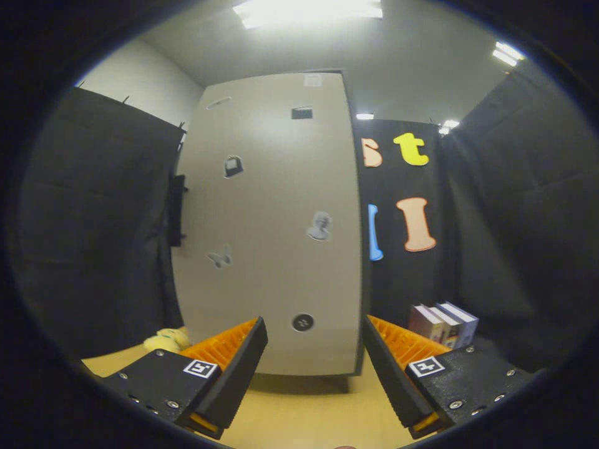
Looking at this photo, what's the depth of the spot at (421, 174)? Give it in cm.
Roughly 94.3 centimeters from the viewpoint.
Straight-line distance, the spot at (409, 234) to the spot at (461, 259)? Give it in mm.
About 313 millimeters apart.
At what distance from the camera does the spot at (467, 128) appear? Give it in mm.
That's 714 millimeters.
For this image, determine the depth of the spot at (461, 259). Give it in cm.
Estimated at 74.5 centimeters.
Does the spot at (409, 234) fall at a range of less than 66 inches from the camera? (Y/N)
Y
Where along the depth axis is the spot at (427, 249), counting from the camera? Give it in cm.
The depth is 86.0 centimeters.
